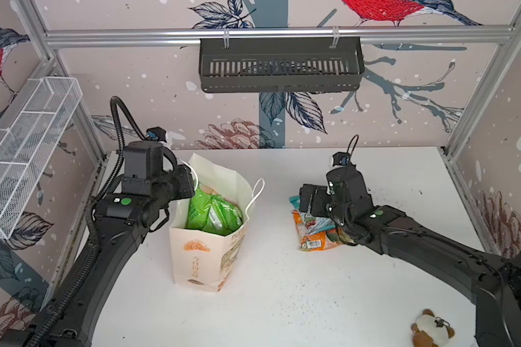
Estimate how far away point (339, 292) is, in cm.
92.6
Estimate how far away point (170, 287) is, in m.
0.929
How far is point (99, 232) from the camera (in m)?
0.523
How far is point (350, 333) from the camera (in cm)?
85.4
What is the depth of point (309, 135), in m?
1.231
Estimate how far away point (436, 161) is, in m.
1.204
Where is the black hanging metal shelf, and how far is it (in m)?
(251, 67), 1.068 m
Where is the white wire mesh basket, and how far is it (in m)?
(54, 100), 0.934 m
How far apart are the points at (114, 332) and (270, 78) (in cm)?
78.5
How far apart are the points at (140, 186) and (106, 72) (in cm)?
59.4
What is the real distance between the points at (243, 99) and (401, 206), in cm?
56.9
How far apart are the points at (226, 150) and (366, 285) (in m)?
0.628
